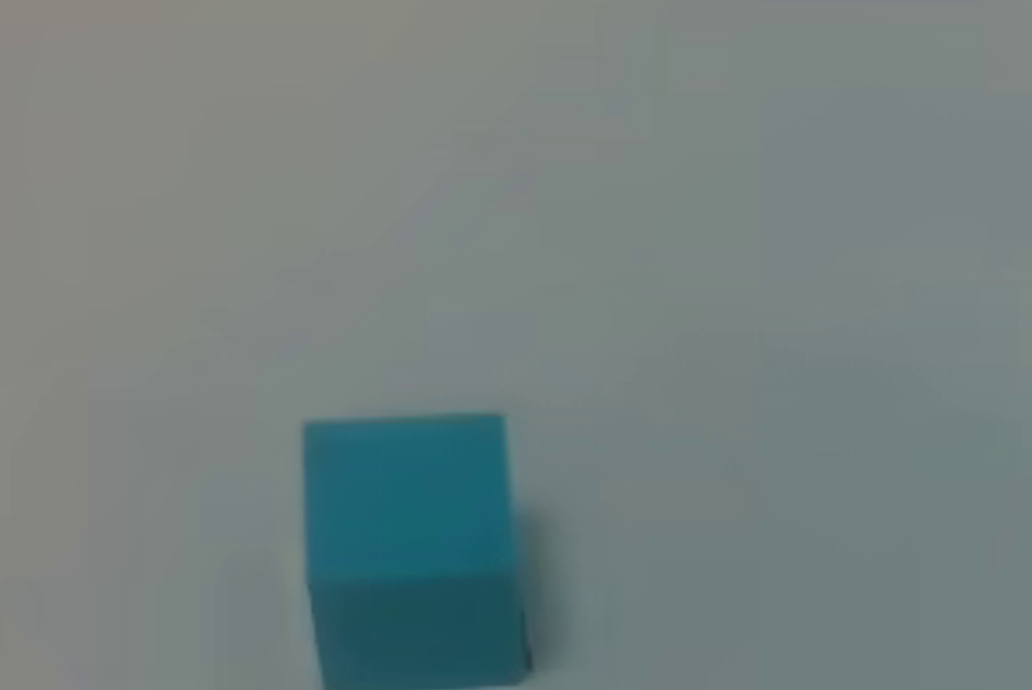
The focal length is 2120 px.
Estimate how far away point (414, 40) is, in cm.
57.2
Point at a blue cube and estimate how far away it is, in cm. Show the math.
Pixel: (414, 534)
Edges: (404, 423), (422, 688)
Size in the image = sqrt((422 - 404)^2 + (688 - 423)^2) = 266 px
Real size: about 5.4 cm
Depth = focal length * real size / size in the image = 2120 * 5.4 / 266 = 43.0 cm
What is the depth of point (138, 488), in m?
0.468
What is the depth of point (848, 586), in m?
0.469
